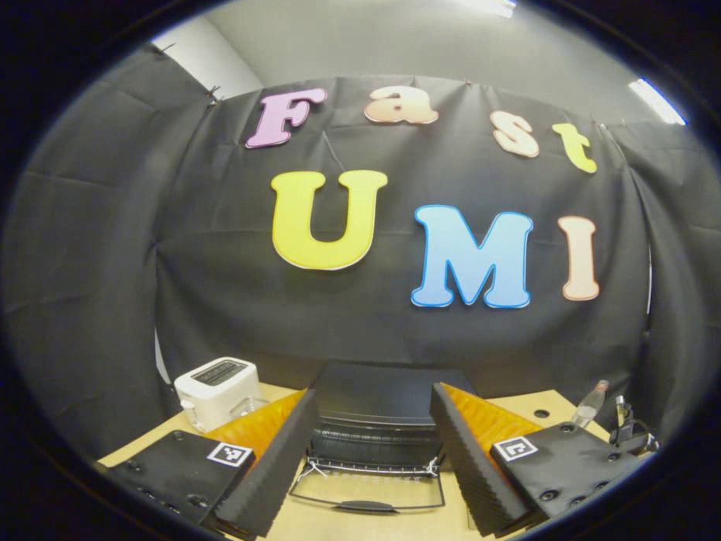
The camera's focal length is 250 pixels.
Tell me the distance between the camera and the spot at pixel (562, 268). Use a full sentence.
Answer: From the lens, the spot at pixel (562, 268) is about 59.9 cm away.
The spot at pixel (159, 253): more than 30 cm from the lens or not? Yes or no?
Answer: Yes
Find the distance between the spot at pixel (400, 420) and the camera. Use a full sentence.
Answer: From the viewpoint of this photo, the spot at pixel (400, 420) is 33.4 cm away.
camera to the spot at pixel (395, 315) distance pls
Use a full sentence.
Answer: From the viewpoint of this photo, the spot at pixel (395, 315) is 67.4 cm away.
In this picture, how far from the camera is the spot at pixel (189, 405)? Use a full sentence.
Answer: The spot at pixel (189, 405) has a depth from the camera of 37.5 cm.
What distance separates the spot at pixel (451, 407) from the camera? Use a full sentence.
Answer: From the lens, the spot at pixel (451, 407) is about 10.2 cm away.
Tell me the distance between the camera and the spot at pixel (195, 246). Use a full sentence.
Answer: The range from the camera to the spot at pixel (195, 246) is 75.7 cm.
